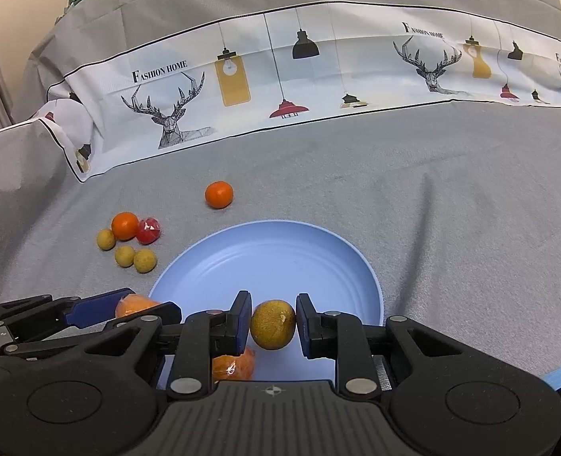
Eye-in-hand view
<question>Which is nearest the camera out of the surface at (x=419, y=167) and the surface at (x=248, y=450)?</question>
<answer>surface at (x=248, y=450)</answer>
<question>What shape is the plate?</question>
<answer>Round</answer>
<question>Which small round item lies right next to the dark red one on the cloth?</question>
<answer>An orange one</answer>
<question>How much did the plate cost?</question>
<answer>The photo doesn't show the plate's price, so I can't tell.</answer>
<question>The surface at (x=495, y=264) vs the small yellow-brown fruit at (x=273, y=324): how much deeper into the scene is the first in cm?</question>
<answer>10.5</answer>
